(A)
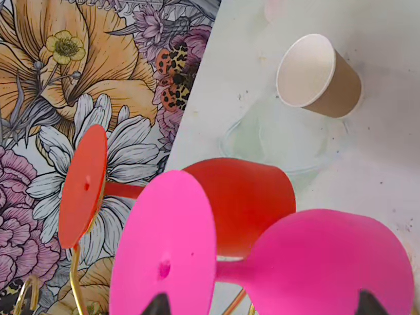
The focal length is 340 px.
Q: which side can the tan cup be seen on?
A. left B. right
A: B.
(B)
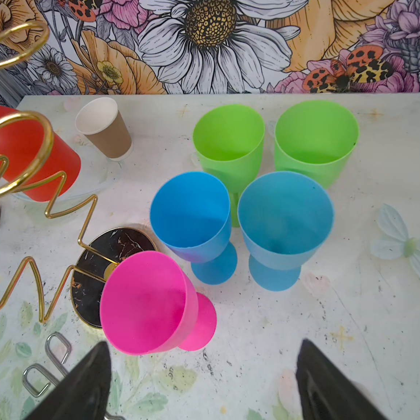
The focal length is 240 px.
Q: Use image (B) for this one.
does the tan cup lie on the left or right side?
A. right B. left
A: B.
